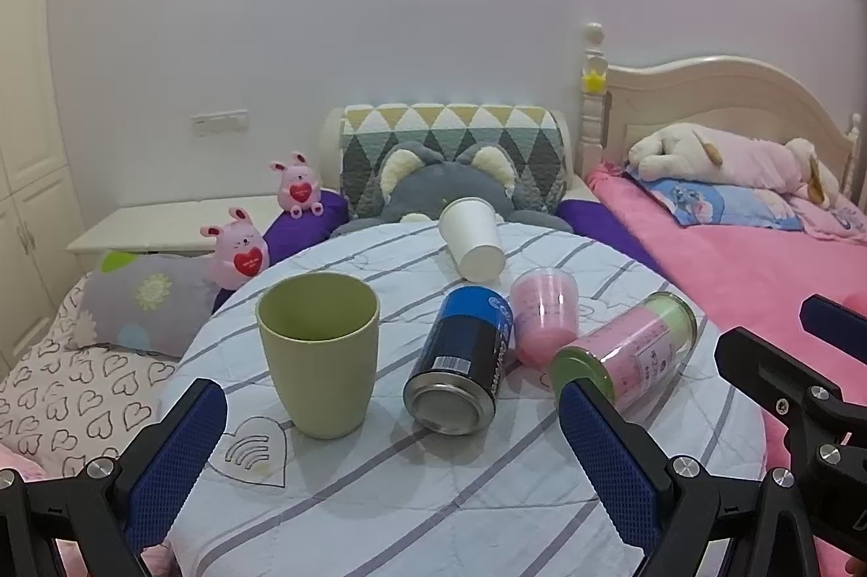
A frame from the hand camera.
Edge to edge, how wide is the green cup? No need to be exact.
7 cm
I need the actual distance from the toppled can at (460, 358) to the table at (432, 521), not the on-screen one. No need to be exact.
11 cm
